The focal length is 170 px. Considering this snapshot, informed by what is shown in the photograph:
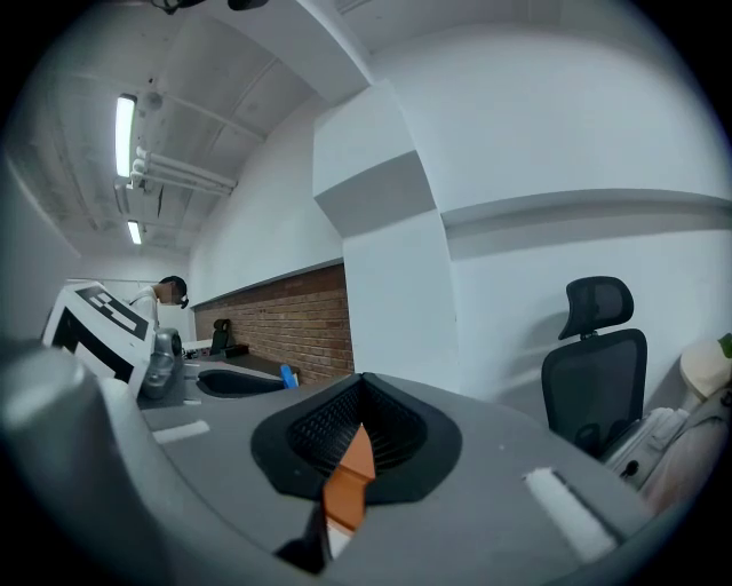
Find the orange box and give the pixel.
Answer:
(347, 488)

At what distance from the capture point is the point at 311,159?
3.003 feet

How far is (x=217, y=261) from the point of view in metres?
1.78

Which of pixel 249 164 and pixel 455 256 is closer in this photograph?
pixel 455 256

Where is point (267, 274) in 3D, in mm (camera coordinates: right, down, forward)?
(-699, -122, 1111)

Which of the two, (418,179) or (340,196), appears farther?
(340,196)

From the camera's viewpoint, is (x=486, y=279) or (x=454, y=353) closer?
(x=454, y=353)

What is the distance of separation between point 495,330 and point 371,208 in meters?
0.67

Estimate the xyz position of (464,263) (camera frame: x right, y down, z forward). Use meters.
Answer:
(0.400, -0.113, 0.645)

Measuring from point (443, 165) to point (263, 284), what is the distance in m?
1.42

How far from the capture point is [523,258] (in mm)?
527

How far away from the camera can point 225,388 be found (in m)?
0.12

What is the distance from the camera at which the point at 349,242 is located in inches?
27.72

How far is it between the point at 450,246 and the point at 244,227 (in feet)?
5.58

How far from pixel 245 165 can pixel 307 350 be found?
2.23 meters

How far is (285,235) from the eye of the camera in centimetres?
101.2

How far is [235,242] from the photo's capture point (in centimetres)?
147.0

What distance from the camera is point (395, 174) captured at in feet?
1.56
